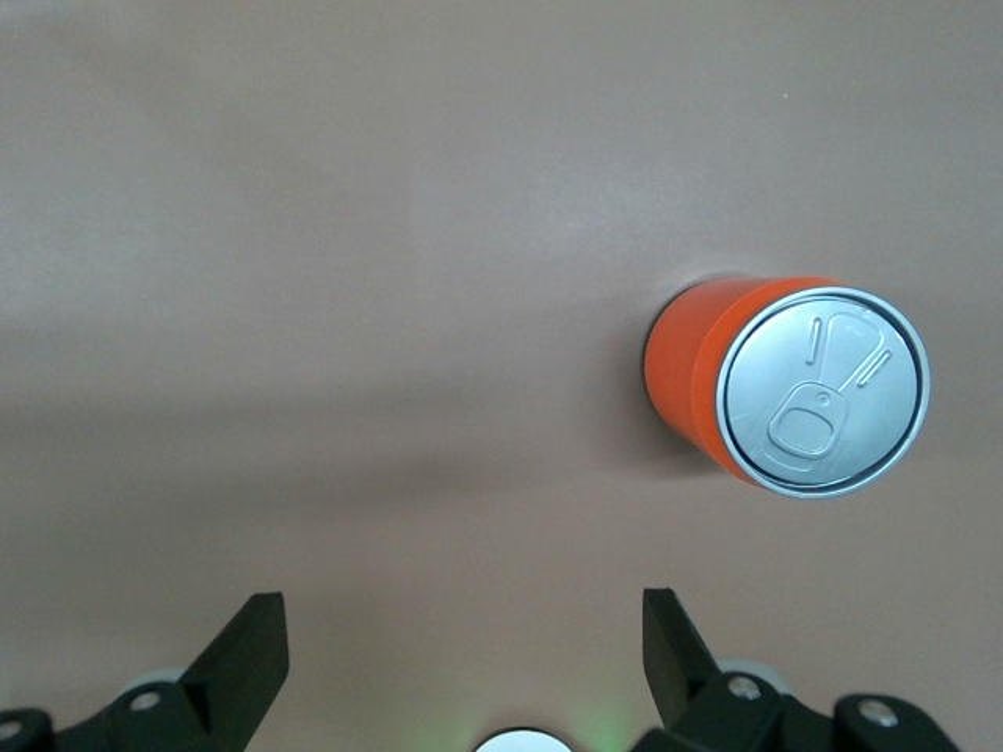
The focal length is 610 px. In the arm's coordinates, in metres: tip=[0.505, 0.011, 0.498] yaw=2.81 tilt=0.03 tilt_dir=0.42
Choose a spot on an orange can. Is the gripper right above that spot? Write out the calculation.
Orange can: pixel (784, 394)
Spot straight below the gripper: (502, 369)
Error right in the picture: about 0.221 m
Error up in the picture: about 0.003 m
Picture right, in the arm's axes = (cos(yaw), sin(yaw)) = (cos(2.81), sin(2.81)) = (-0.946, 0.326)
Picture up, in the arm's axes = (-sin(yaw), cos(yaw)) = (-0.326, -0.946)
Move = error right * picture right + error up * picture up = 0.221 * (-0.946, 0.326) + 0.003 * (-0.326, -0.946) = (-0.210, 0.069) m
Goal = tip + move = (0.505, 0.011) + (-0.210, 0.069) = (0.295, 0.080) m
Distance to move = sqrt((-0.210)^2 + 0.069^2) = 0.221 m
Lined up (within 0.02 m)? 0.221 >= 0.02, so no
